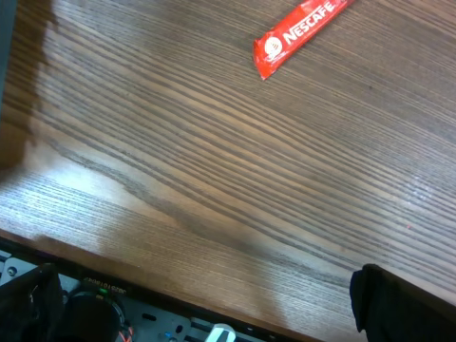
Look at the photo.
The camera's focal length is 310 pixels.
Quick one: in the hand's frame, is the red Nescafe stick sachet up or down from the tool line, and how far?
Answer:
Jog 0.073m up.
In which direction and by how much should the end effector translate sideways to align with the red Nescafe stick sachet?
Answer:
0.075m to the right, approximately.
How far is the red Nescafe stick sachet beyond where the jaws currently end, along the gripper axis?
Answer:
0.223m in the pointing direction.
